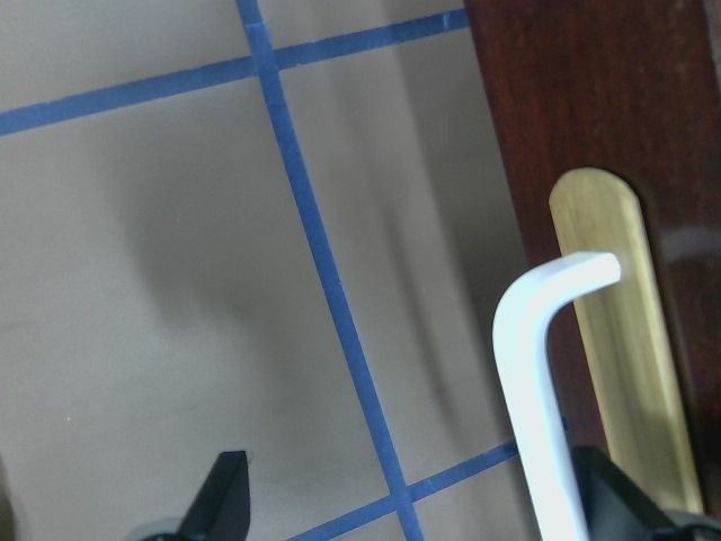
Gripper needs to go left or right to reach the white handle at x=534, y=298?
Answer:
right
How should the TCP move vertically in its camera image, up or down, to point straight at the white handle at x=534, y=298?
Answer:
up
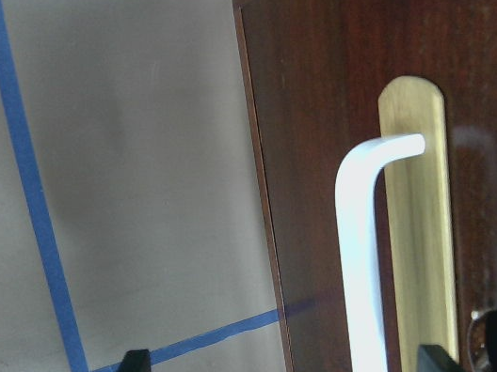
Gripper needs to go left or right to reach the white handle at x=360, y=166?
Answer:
right
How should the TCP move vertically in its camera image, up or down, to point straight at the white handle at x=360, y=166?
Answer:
up
